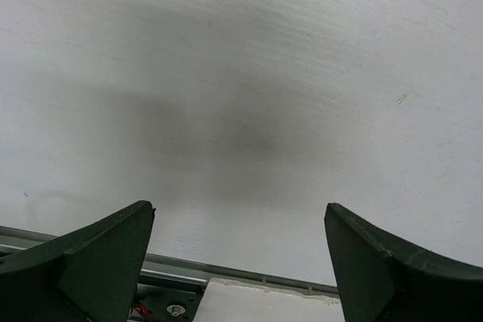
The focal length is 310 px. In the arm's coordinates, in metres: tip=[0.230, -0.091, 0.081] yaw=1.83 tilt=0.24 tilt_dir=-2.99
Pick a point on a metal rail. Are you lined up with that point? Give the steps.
Metal rail: at (238, 273)
Where the gripper would land: (238, 133)
Error right in the image ≈ -0.003 m
Error up in the image ≈ -0.162 m
Image right, in the arm's axes = (cos(yaw), sin(yaw)) = (cos(1.83), sin(1.83)) = (-0.256, 0.967)
Image up, in the arm's axes = (-sin(yaw), cos(yaw)) = (-0.967, -0.256)
Move = error right · image right + error up · image up = -0.003 · (-0.256, 0.967) + (-0.162) · (-0.967, -0.256) = (0.157, 0.039) m
Target = tip + move = (0.230, -0.091) + (0.157, 0.039) = (0.387, -0.052) m
Distance to move = √(0.157² + 0.039²) = 0.162 m
Lined up (within 0.02 m)? 0.162 ≥ 0.02, so no
